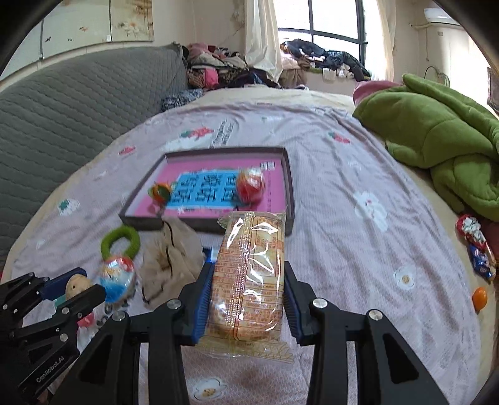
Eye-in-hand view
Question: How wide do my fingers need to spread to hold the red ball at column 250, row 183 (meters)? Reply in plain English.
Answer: Width-wise, the red ball at column 250, row 183 comes in at 0.046 m.

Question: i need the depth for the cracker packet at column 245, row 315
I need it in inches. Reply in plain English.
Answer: The cracker packet at column 245, row 315 is at a depth of 3.4 in.

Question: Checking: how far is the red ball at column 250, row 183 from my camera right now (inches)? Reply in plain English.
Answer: From the viewpoint of this photo, the red ball at column 250, row 183 is 11.3 in away.

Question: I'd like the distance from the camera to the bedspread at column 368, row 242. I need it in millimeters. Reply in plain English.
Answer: The bedspread at column 368, row 242 lies at roughly 240 mm from the camera.

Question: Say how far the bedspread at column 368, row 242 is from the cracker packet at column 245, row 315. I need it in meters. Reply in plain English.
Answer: Measured in 3D, the distance from the bedspread at column 368, row 242 to the cracker packet at column 245, row 315 is 0.237 m.

